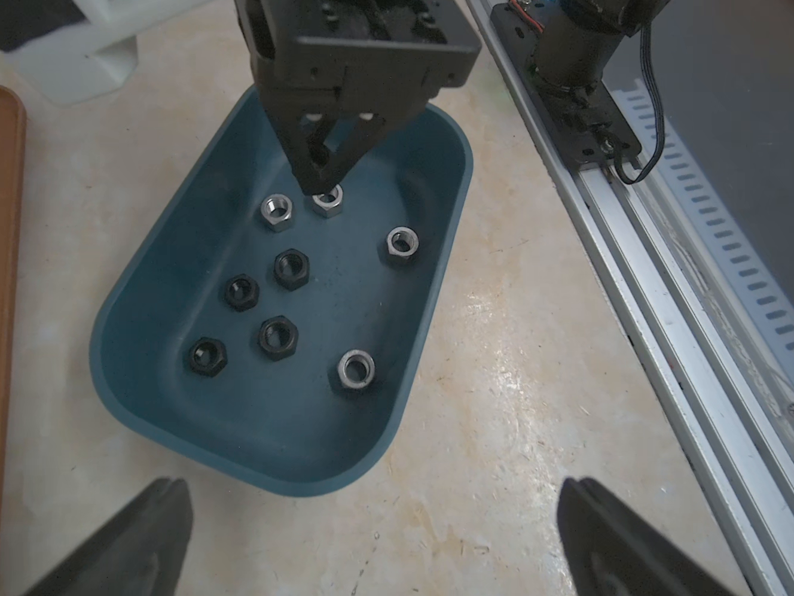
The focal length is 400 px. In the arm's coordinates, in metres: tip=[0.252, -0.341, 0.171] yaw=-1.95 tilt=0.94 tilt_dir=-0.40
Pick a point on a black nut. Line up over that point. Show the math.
Black nut: pixel (278, 331)
Where the gripper would land: (356, 486)
Error right in the image ≈ -0.051 m
Error up in the image ≈ 0.084 m
Image right, in the arm's axes = (cos(yaw), sin(yaw)) = (cos(-1.95), sin(-1.95)) = (-0.370, -0.929)
Image up, in the arm's axes = (-sin(yaw), cos(yaw)) = (0.929, -0.370)
Move = error right * image right + error up * image up = -0.051 * (-0.370, -0.929) + 0.084 * (0.929, -0.370) = (0.097, 0.016) m
Goal = tip + move = (0.252, -0.341) + (0.097, 0.016) = (0.349, -0.325) m
Distance to move = sqrt(0.097^2 + 0.016^2) = 0.098 m
Already lined up (within 0.02 m)? 0.098 >= 0.02, so no
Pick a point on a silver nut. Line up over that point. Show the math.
Silver nut: pixel (274, 206)
Where the gripper would land: (356, 486)
Error right in the image ≈ -0.062 m
Error up in the image ≈ 0.177 m
Image right, in the arm's axes = (cos(yaw), sin(yaw)) = (cos(-1.95), sin(-1.95)) = (-0.370, -0.929)
Image up, in the arm's axes = (-sin(yaw), cos(yaw)) = (0.929, -0.370)
Move = error right * image right + error up * image up = -0.062 * (-0.370, -0.929) + 0.177 * (0.929, -0.370) = (0.187, -0.008) m
Goal = tip + move = (0.252, -0.341) + (0.187, -0.008) = (0.439, -0.349) m
Distance to move = sqrt(0.187^2 + (-0.008)^2) = 0.187 m
Already lined up (within 0.02 m)? 0.187 >= 0.02, so no
